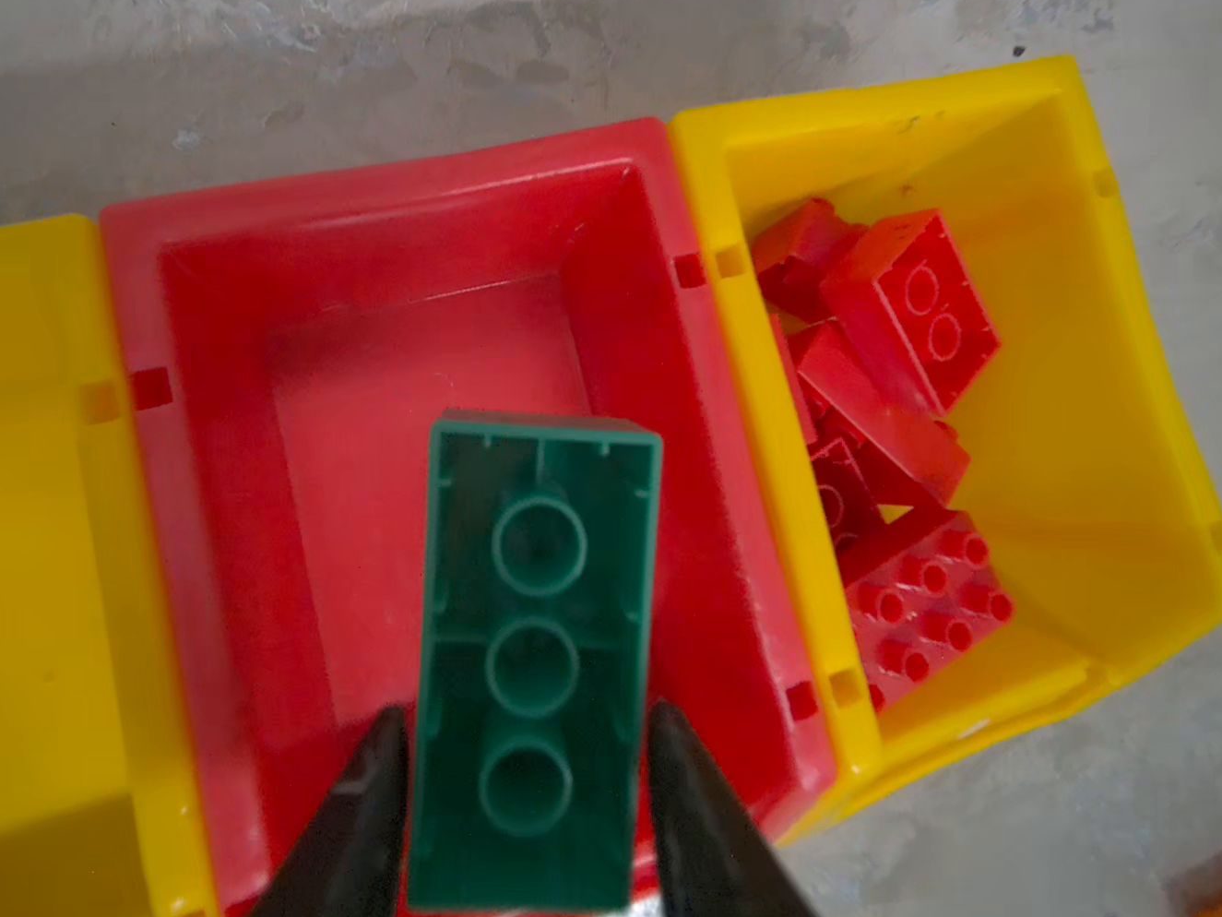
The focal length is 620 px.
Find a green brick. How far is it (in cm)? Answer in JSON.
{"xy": [544, 489], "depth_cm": 8.5}
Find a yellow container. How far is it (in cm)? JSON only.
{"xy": [1085, 493], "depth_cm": 17.7}
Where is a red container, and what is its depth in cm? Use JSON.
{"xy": [360, 315], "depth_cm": 19.8}
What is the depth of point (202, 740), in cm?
11.0
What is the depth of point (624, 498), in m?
0.088
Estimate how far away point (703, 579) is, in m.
0.151
